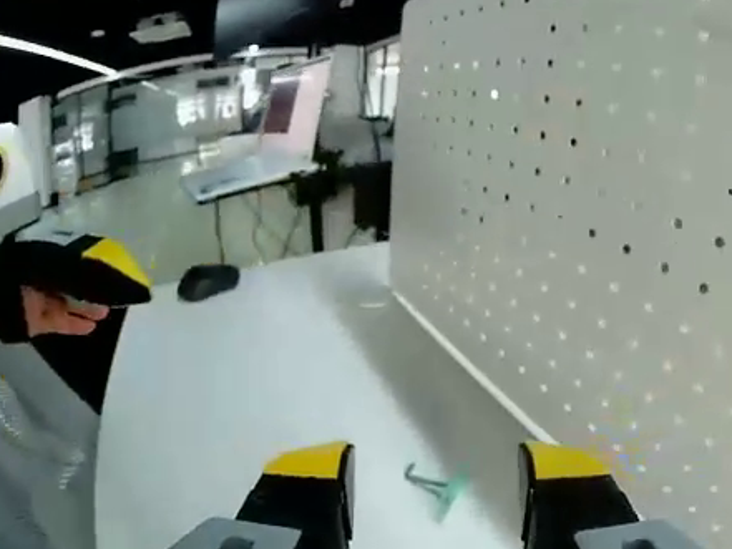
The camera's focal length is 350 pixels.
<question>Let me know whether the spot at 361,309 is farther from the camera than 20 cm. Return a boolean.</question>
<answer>True</answer>
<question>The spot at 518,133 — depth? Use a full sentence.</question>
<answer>The spot at 518,133 has a depth from the camera of 21.5 cm.</answer>
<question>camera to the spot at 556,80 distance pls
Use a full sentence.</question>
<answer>In camera coordinates, the spot at 556,80 has a depth of 17.2 cm.</answer>
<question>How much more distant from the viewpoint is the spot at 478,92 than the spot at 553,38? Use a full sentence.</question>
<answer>From the viewpoint, the spot at 478,92 is farther than the spot at 553,38 by approximately 7.9 cm.</answer>
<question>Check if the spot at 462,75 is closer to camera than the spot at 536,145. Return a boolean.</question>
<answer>False</answer>
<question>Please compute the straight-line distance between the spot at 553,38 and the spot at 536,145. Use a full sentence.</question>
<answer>The estimated distance from the spot at 536,145 to the spot at 553,38 is 7.7 cm.</answer>
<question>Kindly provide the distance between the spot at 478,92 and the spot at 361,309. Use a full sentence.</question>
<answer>Going straight from the spot at 478,92 to the spot at 361,309 covers 28.7 cm.</answer>
